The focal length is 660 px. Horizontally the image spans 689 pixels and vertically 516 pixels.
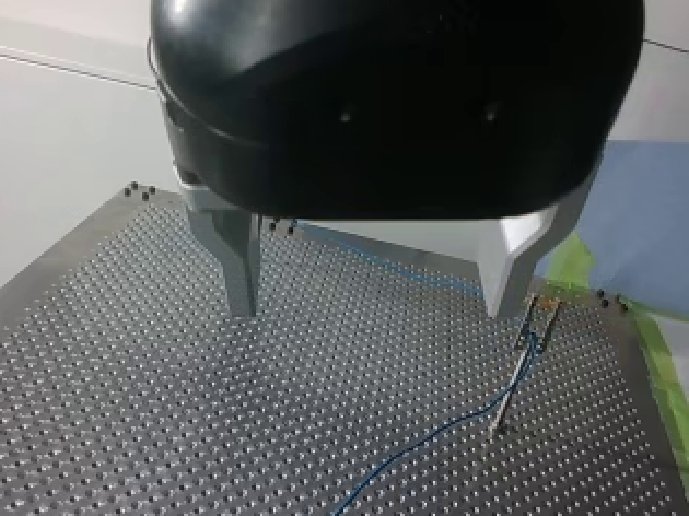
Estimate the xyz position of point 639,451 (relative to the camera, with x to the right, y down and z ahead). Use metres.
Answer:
(0.324, 0.213, 0.739)

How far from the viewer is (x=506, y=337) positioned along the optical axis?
35.18 inches

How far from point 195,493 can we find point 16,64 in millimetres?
1305

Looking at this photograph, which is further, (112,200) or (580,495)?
(112,200)

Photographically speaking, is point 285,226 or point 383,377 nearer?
point 383,377

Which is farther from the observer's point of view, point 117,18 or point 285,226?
point 117,18

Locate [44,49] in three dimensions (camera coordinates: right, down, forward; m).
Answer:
(-0.701, -0.488, 1.552)

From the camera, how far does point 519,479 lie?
0.662m

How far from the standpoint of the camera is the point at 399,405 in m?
0.726

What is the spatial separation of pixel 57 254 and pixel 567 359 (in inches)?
26.73

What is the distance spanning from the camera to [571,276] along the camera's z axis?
42.83 inches

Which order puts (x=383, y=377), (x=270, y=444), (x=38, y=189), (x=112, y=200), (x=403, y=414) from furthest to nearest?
(x=38, y=189) → (x=112, y=200) → (x=383, y=377) → (x=403, y=414) → (x=270, y=444)

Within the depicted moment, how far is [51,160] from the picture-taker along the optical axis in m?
1.615

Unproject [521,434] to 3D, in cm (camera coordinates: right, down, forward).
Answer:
(19.2, 19.1, 72.4)

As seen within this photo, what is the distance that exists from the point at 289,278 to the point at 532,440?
38.2 cm

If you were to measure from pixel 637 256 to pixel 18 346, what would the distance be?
1063mm

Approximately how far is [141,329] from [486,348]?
433 mm

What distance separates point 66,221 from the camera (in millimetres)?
1693

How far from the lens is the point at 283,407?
2.244 ft

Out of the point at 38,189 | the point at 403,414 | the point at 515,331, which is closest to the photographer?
the point at 403,414

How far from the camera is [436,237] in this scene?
154.4 centimetres

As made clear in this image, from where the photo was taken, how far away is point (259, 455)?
619 mm

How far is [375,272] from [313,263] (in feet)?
0.301
